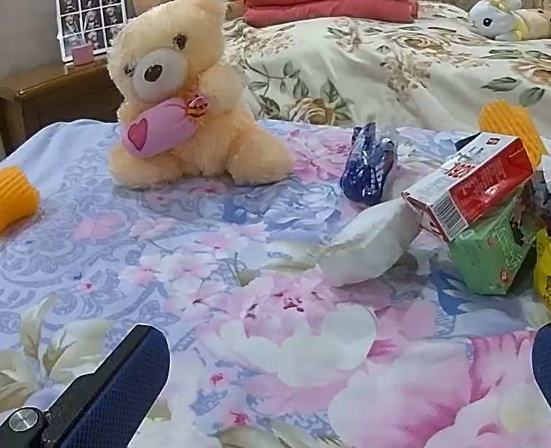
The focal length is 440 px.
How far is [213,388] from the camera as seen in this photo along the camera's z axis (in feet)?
0.80

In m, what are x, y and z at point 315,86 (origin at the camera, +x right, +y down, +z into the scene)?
(0.098, -0.356, 1.103)

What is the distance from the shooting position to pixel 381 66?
3.216 ft

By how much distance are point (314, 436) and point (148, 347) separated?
0.462 ft

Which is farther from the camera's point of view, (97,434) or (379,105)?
(379,105)

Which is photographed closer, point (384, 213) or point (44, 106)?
point (384, 213)

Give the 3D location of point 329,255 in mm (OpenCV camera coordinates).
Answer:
(36, 21, 299)

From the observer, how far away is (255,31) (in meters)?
1.28

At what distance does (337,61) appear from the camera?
1.05 m

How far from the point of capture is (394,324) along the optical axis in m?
0.27

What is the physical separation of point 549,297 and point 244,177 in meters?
0.31

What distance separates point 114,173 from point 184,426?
12.42 inches

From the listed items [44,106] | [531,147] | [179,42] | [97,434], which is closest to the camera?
[97,434]

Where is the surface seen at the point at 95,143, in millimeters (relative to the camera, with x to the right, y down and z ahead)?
(-262, -111, 591)

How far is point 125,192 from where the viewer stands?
1.521 ft

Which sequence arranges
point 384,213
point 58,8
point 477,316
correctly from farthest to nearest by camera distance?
point 58,8
point 384,213
point 477,316

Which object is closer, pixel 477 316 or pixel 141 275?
pixel 477 316

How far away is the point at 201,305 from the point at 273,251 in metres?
0.08

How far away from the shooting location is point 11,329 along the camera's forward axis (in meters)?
0.29

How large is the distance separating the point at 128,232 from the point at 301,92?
2.760 feet

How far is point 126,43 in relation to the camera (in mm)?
393

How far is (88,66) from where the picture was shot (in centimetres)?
120.4

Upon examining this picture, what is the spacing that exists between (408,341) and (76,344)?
22.1cm
